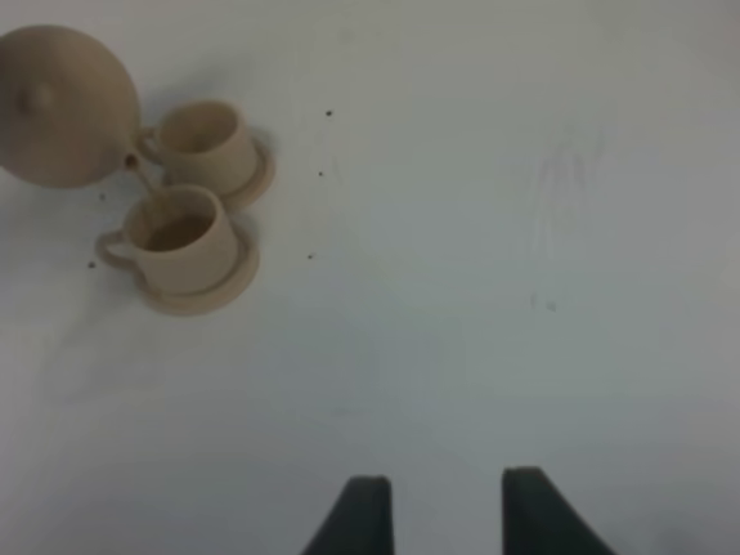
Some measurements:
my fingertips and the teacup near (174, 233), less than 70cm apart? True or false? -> true
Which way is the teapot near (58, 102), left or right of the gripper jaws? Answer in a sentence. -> The side of the gripper that the teapot near (58, 102) is on is the left.
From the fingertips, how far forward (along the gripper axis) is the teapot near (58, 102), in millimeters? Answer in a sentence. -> Moving straight along its axis, the tool tip reaches the level of the teapot near (58, 102) after 303mm.
